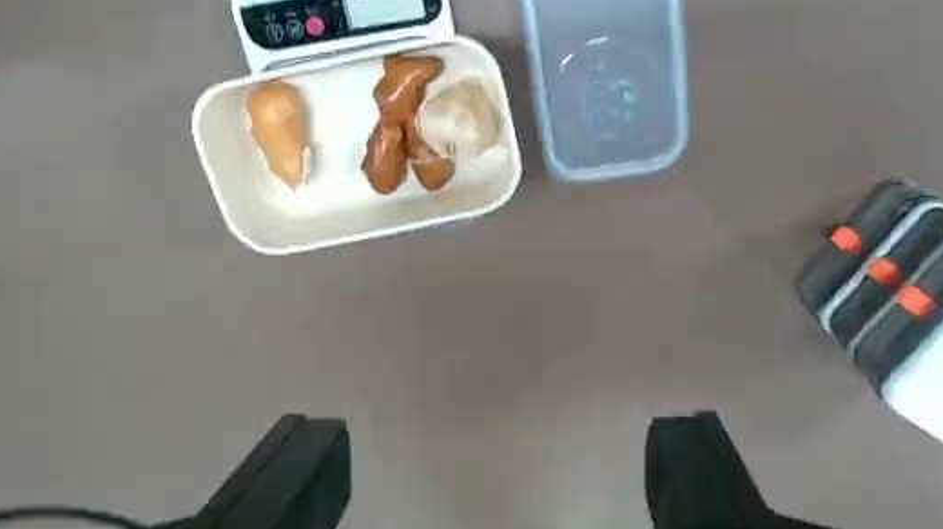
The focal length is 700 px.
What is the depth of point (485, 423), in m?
0.64
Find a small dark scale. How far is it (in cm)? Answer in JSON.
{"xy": [340, 4], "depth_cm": 48.7}
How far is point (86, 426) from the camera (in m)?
0.62
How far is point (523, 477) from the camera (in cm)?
66.7
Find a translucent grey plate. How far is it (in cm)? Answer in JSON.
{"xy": [602, 55], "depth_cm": 52.6}
